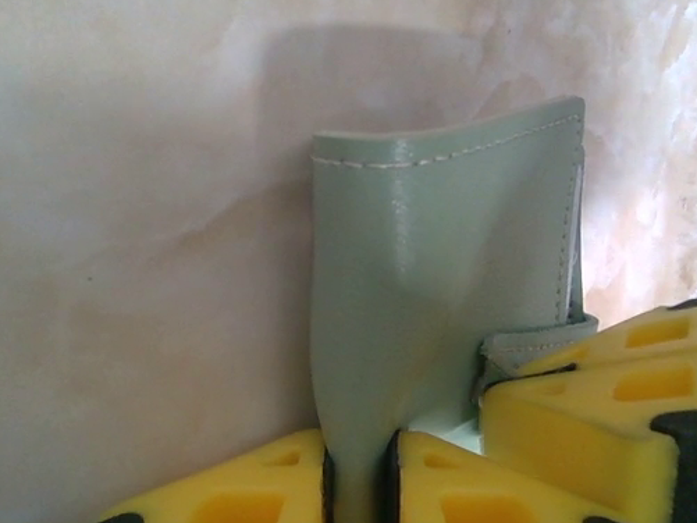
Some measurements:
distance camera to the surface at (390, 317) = 7.6 centimetres
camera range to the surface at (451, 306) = 8.6 centimetres
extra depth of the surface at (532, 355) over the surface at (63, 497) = 3.6 centimetres
